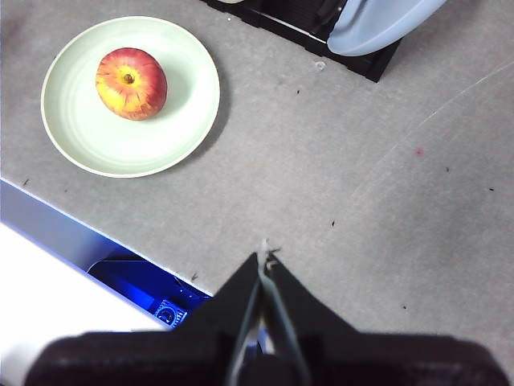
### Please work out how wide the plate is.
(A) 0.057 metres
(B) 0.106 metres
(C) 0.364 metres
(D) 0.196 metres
D

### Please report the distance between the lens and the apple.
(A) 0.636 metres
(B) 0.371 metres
B

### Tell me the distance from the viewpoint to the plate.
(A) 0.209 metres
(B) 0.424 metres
B

